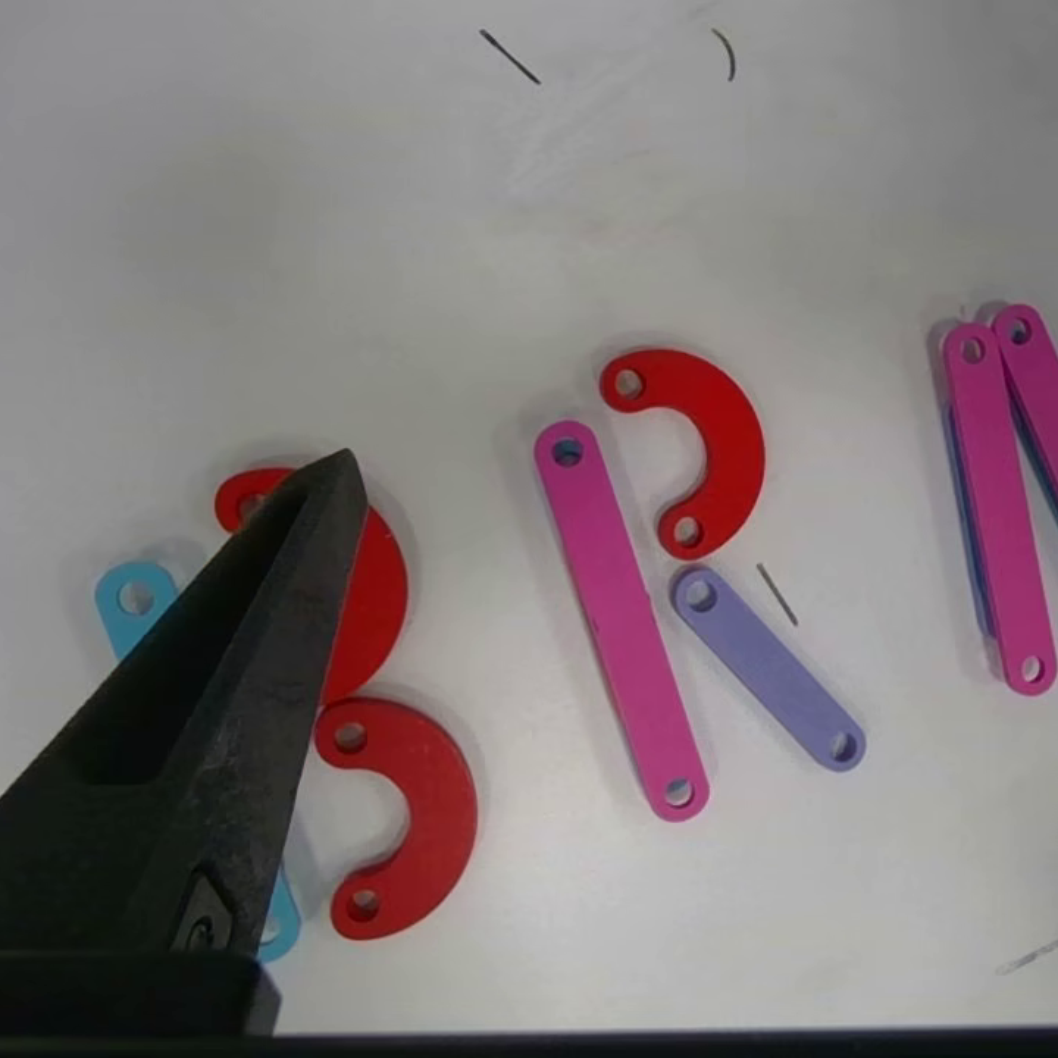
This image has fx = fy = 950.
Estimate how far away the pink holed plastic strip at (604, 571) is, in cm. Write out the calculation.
Actual size ≈ 13.2 cm
Endpoints: (556, 423), (686, 818)
Apparent size = √((686 - 556)² + (818 - 423)²) = 416 px
Distance = focal length · actual size / apparent size = 950 · 13.2 / 416 = 30.1 cm
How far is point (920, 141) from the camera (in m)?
0.33
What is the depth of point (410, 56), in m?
0.29
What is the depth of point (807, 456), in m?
0.32
